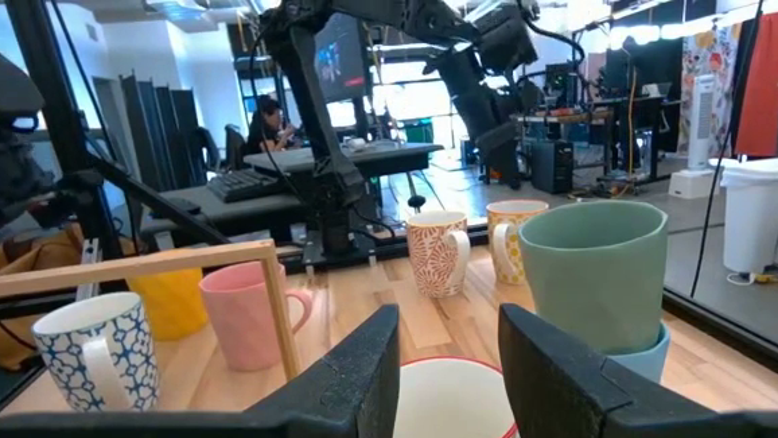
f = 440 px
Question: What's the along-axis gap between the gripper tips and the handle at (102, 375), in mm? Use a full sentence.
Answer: Measured along the approach axis, the fingertips are short of the handle at (102, 375) by 203 mm.

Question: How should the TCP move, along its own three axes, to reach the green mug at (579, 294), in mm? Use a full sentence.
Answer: The TCP reaches the green mug at (579, 294) after a tool-frame translation of 87 mm right, 62 mm down and 136 mm forward.

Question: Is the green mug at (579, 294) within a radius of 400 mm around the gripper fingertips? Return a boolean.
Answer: True

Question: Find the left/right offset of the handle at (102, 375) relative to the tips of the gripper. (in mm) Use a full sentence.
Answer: The lateral shift required before the jaws line up with the handle at (102, 375) is 269 mm left.

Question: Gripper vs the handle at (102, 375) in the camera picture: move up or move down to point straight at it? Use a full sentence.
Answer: Aiming the end effector at the handle at (102, 375) requires, in the camera image, a move down.

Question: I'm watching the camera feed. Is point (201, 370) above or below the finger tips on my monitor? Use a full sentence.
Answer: In the frame, point (201, 370) is below the finger tips.

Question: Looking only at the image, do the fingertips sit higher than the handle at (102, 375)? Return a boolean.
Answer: True.

